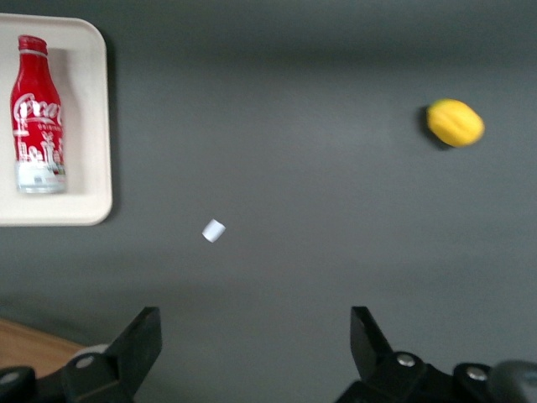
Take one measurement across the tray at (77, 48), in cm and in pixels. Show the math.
True span ≈ 27.2 cm
Edges: (56, 18), (56, 225)
Apparent span = 225 − 18 = 207 px
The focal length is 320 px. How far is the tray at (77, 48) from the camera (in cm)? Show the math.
Distance from the camera = focal length × true span ÷ apparent span = 320 × 27.2 ÷ 207 = 42.0 cm
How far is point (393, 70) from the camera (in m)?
0.475
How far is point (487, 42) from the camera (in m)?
0.487
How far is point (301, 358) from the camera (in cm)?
50.8
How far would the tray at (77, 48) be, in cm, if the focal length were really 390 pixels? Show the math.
Distance from the camera = focal length × true span ÷ apparent span = 390 × 27.2 ÷ 207 = 51.2 cm
